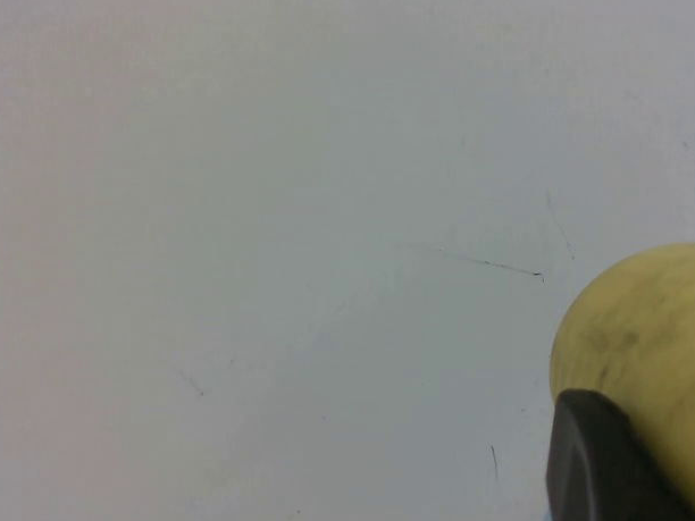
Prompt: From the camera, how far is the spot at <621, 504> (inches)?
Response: 3.1 inches

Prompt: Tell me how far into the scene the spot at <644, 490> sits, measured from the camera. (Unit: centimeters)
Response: 8.2 centimeters

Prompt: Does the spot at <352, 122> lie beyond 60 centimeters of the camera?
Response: No

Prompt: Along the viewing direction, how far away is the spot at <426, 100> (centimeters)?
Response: 29.2 centimeters

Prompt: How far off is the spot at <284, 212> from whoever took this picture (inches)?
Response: 10.9 inches

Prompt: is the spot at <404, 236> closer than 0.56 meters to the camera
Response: Yes

